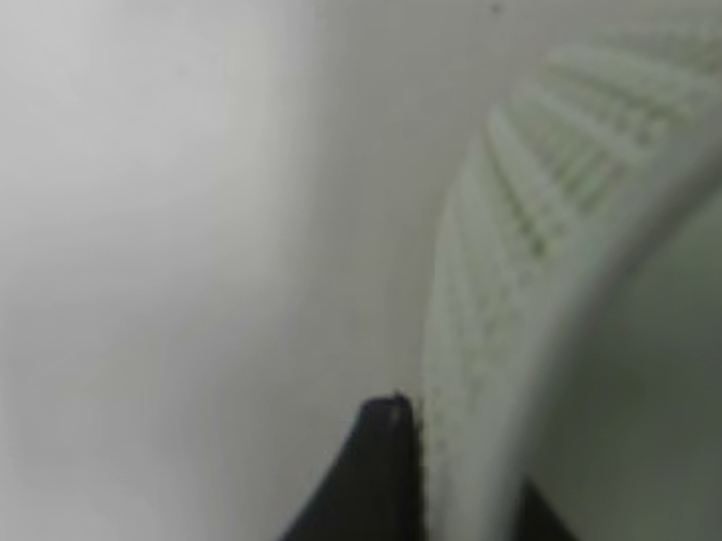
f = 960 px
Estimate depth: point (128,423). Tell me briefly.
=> I'd estimate 17.3 centimeters.
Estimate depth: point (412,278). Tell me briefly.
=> I'd estimate 16.6 centimeters.
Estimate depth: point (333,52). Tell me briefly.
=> I'd estimate 15.1 centimeters.
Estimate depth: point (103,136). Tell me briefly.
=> I'd estimate 15.6 centimeters.
